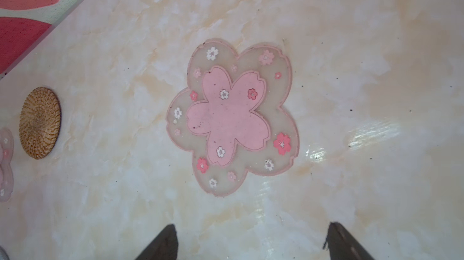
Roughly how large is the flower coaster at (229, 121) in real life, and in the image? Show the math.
Real size ≈ 14.6 cm
Edges: (222, 40), (238, 187)
Size in pixels = √((238 - 222)² + (187 - 40)²) = 148 px
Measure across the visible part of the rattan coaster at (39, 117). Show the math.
Real size ≈ 10.7 cm
Edges: (36, 158), (43, 87)
Size in pixels = √((43 - 36)² + (158 - 87)²) = 71 px
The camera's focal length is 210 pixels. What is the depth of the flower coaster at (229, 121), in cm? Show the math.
Distance from the camera = focal length × real size / size in pixels = 210 × 14.6 / 148 = 20.7 cm
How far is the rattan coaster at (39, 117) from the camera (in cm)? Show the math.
Distance from the camera = focal length × real size / size in pixels = 210 × 10.7 / 71 = 31.6 cm
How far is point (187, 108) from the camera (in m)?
0.24
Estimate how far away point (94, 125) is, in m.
0.30
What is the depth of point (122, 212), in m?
0.27
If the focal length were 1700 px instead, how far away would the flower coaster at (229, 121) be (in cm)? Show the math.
Distance from the camera = focal length × real size / size in pixels = 1700 × 14.6 / 148 = 167.7 cm
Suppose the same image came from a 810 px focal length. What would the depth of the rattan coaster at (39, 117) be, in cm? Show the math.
Distance from the camera = focal length × real size / size in pixels = 810 × 10.7 / 71 = 122.1 cm
